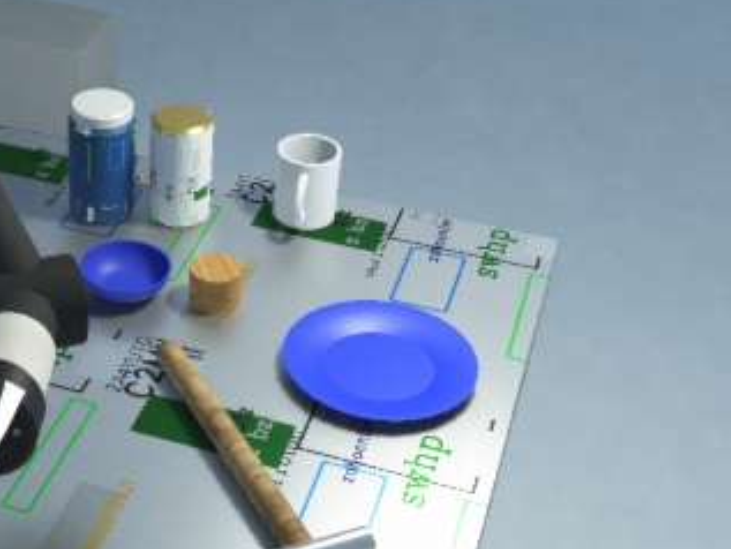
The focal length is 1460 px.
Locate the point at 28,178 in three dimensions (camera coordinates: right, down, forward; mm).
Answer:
(-381, -110, 1634)

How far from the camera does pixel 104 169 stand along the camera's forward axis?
1527mm

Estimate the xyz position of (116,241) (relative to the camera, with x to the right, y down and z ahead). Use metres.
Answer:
(-0.255, -0.035, 1.496)

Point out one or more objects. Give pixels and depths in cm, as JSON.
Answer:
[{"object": "can", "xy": [181, 164], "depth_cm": 153.1}, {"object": "jar", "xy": [102, 155], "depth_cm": 151.7}, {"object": "hammer", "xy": [264, 492], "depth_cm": 122.1}]

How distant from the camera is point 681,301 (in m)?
2.699

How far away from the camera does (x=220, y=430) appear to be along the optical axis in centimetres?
128.0

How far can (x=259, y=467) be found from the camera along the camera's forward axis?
1245mm

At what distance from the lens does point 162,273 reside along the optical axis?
1481 mm

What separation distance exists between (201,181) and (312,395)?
1.052 ft

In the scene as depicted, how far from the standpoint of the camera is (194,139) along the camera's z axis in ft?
4.982

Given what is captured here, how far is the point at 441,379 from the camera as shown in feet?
4.593

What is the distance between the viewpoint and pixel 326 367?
1401 mm
